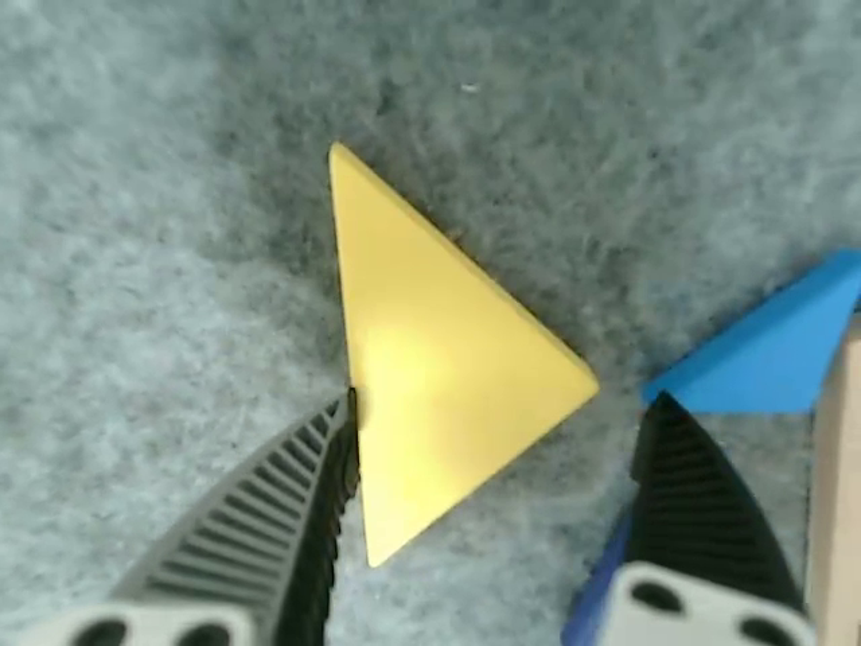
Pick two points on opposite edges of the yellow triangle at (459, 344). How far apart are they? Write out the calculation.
Real span ≈ 3.8 cm
Opposite edges: (349, 355), (553, 335)
Apparent span = sqrt((553 - 349)^2 + (355 - 335)^2) = 205 px
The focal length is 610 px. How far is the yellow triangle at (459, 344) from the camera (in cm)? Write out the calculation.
Distance = focal length * real span / apparent span = 610 * 3.8 / 205 = 11.3 cm
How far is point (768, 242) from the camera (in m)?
0.117
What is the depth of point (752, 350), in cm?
11.8
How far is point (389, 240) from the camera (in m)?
0.103
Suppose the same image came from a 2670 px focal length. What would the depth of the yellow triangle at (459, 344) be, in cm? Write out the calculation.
Distance = focal length * real span / apparent span = 2670 * 3.8 / 205 = 49.5 cm
